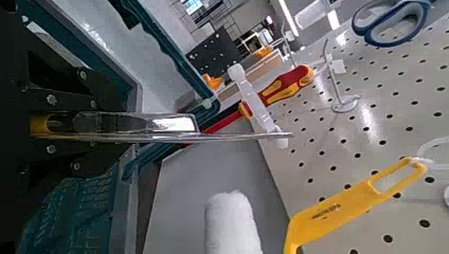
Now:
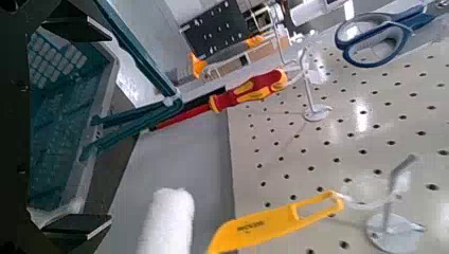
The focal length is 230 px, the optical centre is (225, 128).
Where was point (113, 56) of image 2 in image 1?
[136, 81]
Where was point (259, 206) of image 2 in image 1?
[313, 202]
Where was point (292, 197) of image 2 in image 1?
[346, 186]
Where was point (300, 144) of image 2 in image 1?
[337, 135]
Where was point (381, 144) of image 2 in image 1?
[427, 118]
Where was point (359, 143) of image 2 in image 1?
[401, 122]
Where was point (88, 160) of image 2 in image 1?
[132, 177]
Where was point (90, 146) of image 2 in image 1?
[131, 164]
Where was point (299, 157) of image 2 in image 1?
[340, 147]
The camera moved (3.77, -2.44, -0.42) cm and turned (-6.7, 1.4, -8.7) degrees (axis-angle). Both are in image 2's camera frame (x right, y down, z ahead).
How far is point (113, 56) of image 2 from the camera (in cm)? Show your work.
Match in image 1: (136, 81)
Lens distortion: small
Without the rotation = (136, 81) rotated by (6.7, -1.4, 8.7) degrees = (137, 37)
Parallax in x = 137 - 113 = 24 px
Pixels from centre = 137 - 225 = -88 px
Depth = (focal length · move right - pixels from centre · move ahead) / parallax = (230 · 3.77 - (-88) · (-0.42)) / 24 = (867.1 - 36.96) / 24 = 830.14 / 24 = 34.6 cm
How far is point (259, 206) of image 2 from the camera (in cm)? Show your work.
Match in image 1: (313, 202)
Lens distortion: small
Without the rotation = (313, 202) rotated by (6.7, -1.4, 8.7) degrees = (294, 184)
Parallax in x = 294 - 259 = 35 px
Pixels from centre = 294 - 225 = 69 px
Depth = (focal length · move right - pixels from centre · move ahead) / parallax = (230 · 3.77 - 69 · (-0.42)) / 35 = (867.1 - (-28.98)) / 35 = 896.08 / 35 = 25.6 cm
